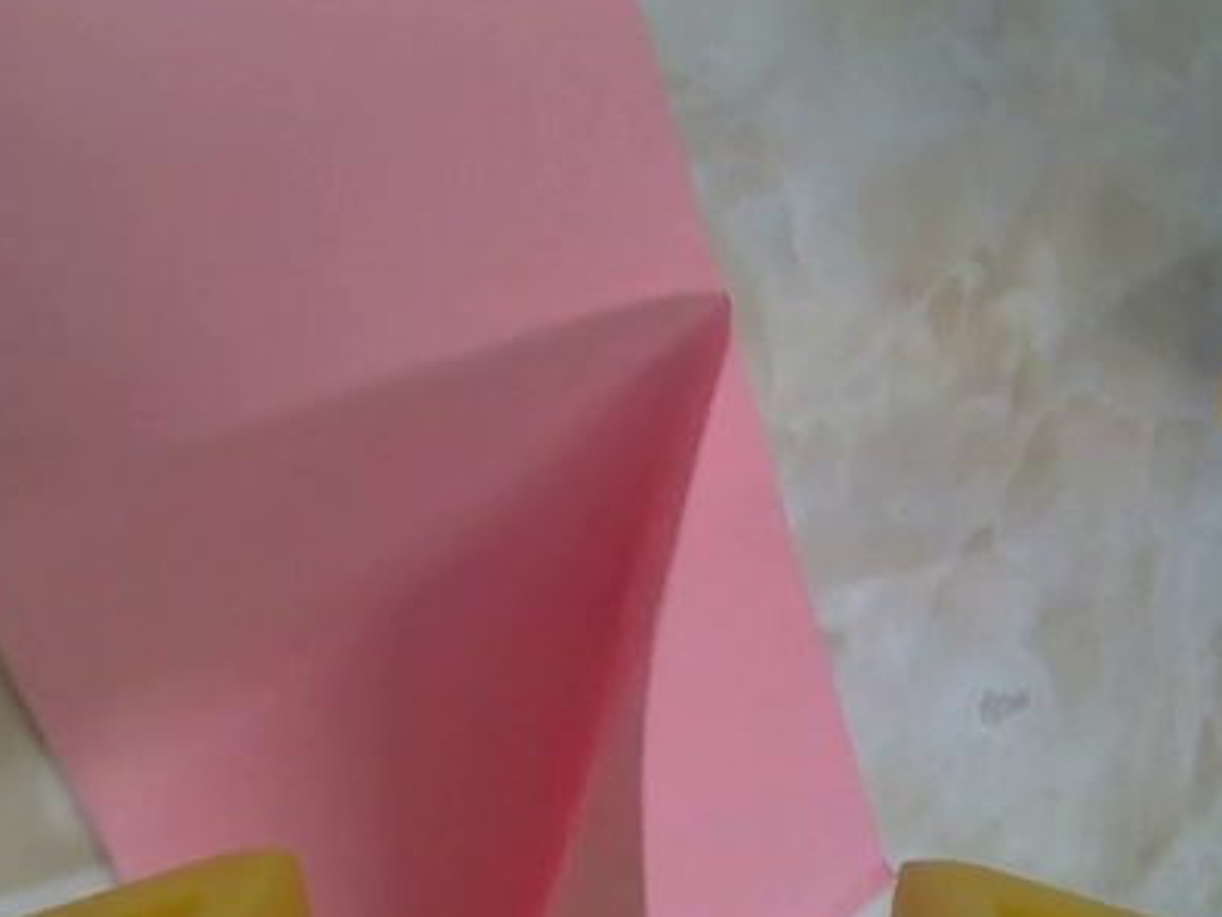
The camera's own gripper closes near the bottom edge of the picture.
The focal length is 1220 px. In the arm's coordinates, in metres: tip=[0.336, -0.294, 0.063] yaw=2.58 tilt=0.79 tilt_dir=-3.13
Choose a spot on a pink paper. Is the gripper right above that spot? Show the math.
Pink paper: pixel (183, 81)
Spot straight below the gripper: (323, 773)
Gap right in the picture ~ -0.015 m
Gap up in the picture ~ 0.070 m
Picture right, in the arm's axes = (cos(yaw), sin(yaw)) = (cos(2.58), sin(2.58)) = (-0.846, 0.533)
Picture up, in the arm's axes = (-sin(yaw), cos(yaw)) = (-0.533, -0.846)
Move = gap right * picture right + gap up * picture up = -0.015 * (-0.846, 0.533) + 0.070 * (-0.533, -0.846) = (-0.025, -0.067) m
New position = tip + move = (0.336, -0.294) + (-0.025, -0.067) = (0.311, -0.361) m
Length of the move = sqrt((-0.025)**2 + (-0.067)**2) = 0.072 m
Lined up (within 0.02 m)? 0.072 >= 0.02, so no
